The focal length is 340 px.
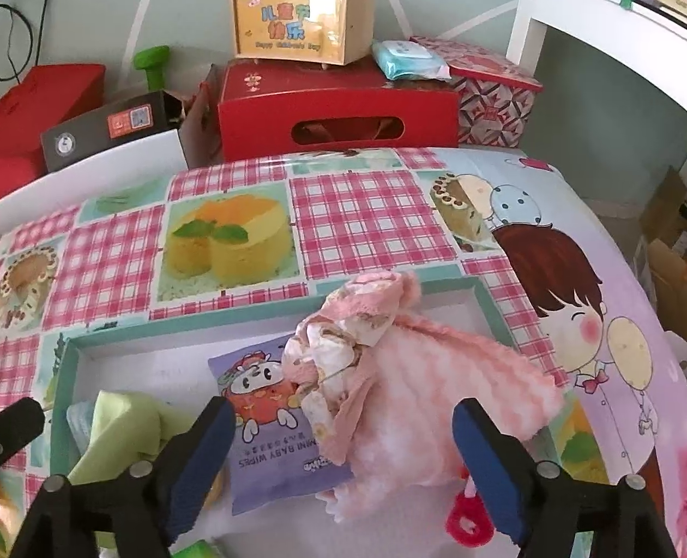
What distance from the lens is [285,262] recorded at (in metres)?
0.26

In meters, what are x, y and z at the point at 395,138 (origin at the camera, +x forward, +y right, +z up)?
(0.439, 0.072, 0.198)

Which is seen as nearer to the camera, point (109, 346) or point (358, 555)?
point (358, 555)

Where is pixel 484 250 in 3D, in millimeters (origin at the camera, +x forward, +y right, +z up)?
(274, 123, 26)

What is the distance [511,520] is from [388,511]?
12.0cm

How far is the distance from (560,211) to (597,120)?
80.2 centimetres

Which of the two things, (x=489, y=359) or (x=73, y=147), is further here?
(x=73, y=147)

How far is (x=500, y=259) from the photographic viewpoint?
26.8 centimetres

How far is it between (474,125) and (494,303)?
1.475ft

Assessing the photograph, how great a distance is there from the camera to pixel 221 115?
36.9cm

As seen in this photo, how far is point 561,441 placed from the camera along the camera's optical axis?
0.556 ft

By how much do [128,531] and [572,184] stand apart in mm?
1270

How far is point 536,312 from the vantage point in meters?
0.23

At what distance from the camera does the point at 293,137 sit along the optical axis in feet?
1.34

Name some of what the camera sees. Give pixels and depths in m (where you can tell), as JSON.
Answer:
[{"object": "yellow gift box", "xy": [302, 24], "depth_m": 0.388}, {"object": "light green cloth", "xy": [117, 427], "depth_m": 0.119}, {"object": "pink fluffy cloth", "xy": [406, 389], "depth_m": 0.150}, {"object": "teal-rimmed white box", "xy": [79, 357], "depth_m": 0.180}, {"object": "red ring toy", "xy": [469, 520]}]

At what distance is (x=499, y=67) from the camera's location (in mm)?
466

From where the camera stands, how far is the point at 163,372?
0.637 ft

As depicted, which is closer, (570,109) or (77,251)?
(77,251)
